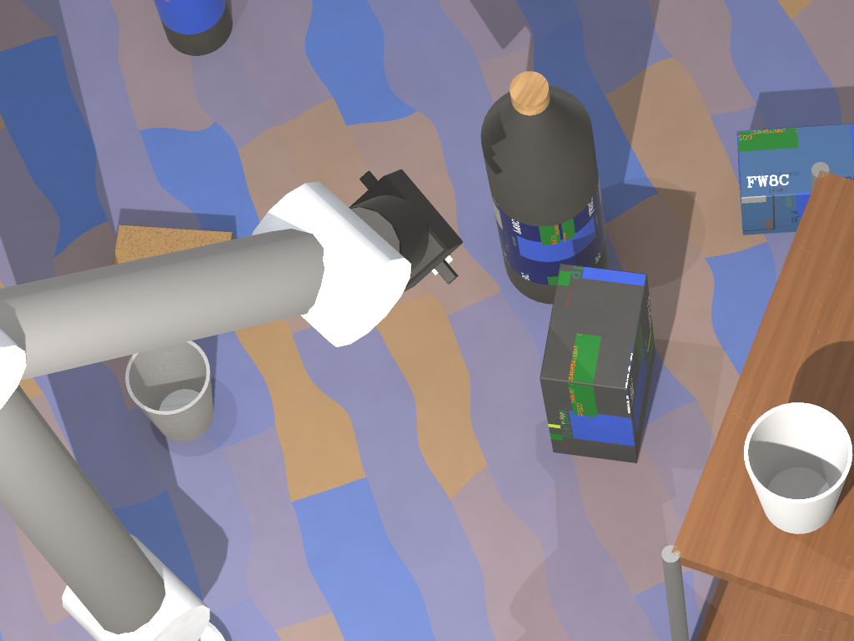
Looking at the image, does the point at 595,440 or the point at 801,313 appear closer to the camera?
the point at 801,313

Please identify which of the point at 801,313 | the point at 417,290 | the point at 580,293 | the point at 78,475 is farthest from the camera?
the point at 417,290

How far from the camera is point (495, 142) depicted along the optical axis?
2.814 metres

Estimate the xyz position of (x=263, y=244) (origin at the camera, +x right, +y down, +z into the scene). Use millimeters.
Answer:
(-108, -50, 2391)

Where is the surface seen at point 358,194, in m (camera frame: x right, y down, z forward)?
(-0.059, -0.108, 3.088)

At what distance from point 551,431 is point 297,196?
56.0cm

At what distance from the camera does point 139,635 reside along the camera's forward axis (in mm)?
2714

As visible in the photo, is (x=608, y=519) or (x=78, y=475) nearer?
(x=78, y=475)

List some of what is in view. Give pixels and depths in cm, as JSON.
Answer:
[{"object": "cup", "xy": [798, 465], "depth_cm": 262.6}]

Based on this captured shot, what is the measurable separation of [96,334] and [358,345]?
76.3 cm

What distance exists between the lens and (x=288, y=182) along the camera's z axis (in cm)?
309.9

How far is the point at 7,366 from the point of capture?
2.224 m

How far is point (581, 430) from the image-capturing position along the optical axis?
9.570ft

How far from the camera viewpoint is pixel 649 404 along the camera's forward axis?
298.4 centimetres

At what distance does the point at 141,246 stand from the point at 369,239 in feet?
2.156

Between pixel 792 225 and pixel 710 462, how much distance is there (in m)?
0.433

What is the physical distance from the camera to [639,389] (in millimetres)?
2907

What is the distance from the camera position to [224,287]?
7.721 ft
